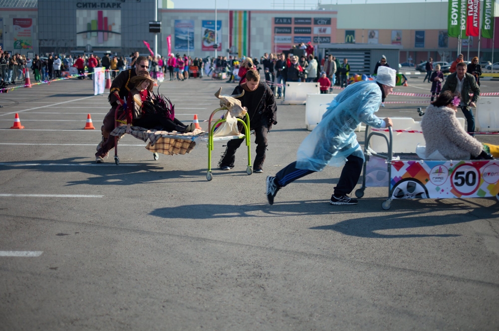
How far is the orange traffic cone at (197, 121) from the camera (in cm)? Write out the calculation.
Edges: (194, 114), (199, 129)
Actual size ≈ 37.8 cm
Size in the image = √((199 − 194)² + (129 − 114)²) = 16 px
Focal length ≈ 520 px
Depth = focal length × actual size / size in the image = 520 × 37.8 / 16 = 1228.5 cm
